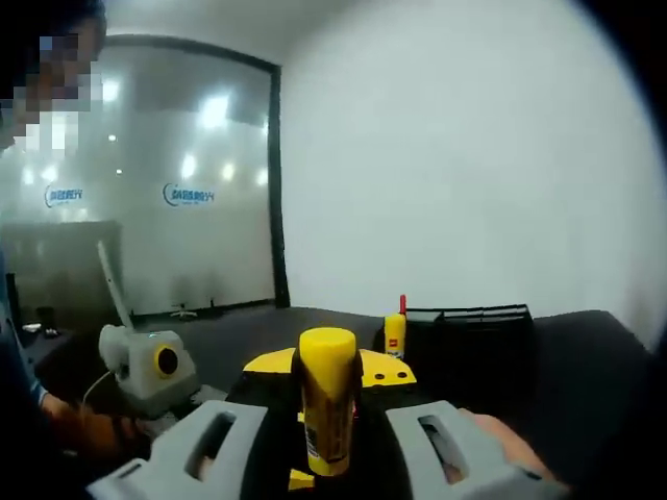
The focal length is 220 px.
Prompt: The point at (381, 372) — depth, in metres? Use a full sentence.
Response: In this image, the depth of the point at (381, 372) is roughly 0.082 metres.

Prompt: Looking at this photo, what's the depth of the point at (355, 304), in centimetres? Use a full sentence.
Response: The point at (355, 304) appears at a camera distance of 75.2 centimetres.

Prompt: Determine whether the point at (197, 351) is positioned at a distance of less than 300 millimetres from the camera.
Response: no

